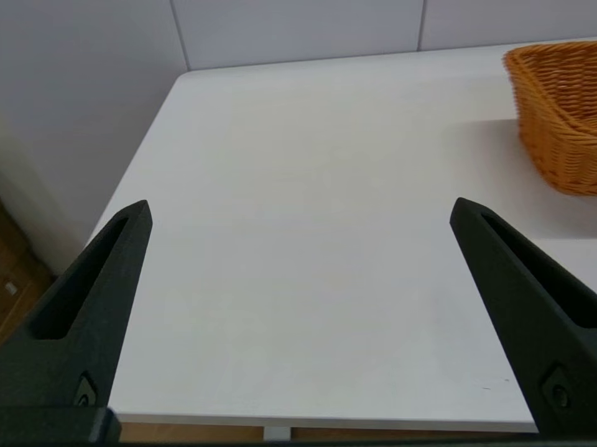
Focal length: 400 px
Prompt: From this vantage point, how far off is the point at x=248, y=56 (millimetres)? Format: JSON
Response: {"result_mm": 675}

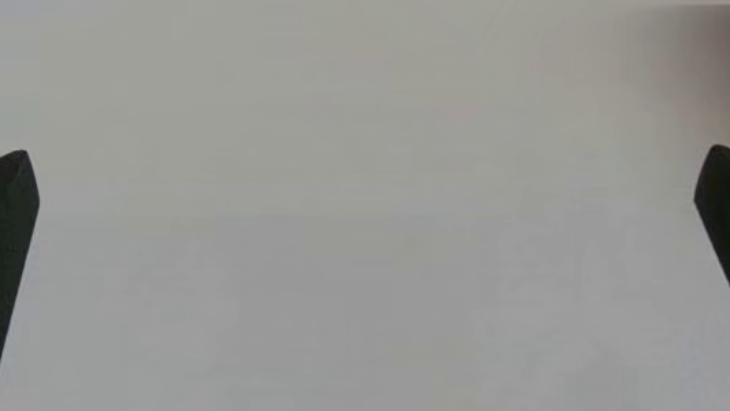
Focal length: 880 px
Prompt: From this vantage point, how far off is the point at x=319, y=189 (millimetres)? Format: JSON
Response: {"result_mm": 412}

